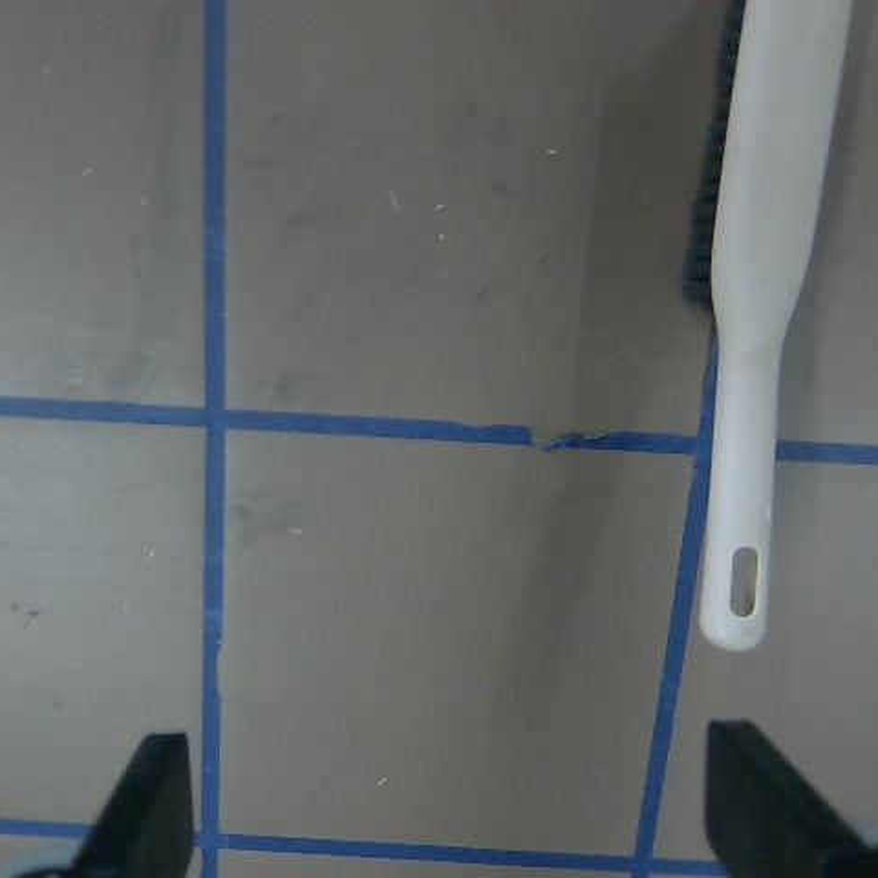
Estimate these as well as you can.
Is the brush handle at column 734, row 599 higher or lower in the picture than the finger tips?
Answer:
Higher
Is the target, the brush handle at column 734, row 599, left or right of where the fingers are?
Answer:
Right
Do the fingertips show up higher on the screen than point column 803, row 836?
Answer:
Yes
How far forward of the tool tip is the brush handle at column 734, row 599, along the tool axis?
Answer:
Approx. 176mm
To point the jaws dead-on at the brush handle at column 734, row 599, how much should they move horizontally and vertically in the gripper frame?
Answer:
Right 127mm, down 23mm
